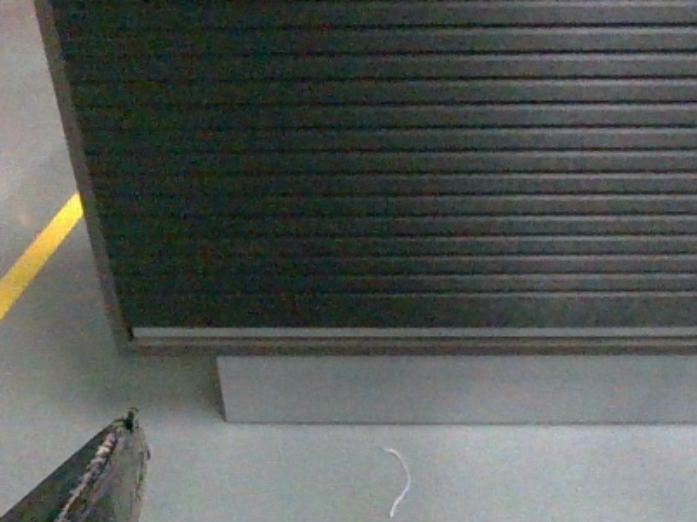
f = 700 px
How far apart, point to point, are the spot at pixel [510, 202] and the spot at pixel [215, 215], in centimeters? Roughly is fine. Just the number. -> 29
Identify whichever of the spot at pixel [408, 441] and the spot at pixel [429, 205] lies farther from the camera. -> spot at pixel [408, 441]
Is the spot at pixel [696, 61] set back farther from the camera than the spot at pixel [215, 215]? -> no
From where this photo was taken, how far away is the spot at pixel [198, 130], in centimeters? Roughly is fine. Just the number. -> 67
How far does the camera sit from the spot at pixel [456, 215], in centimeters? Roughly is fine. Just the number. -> 70
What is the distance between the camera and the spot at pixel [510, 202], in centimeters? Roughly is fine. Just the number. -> 69
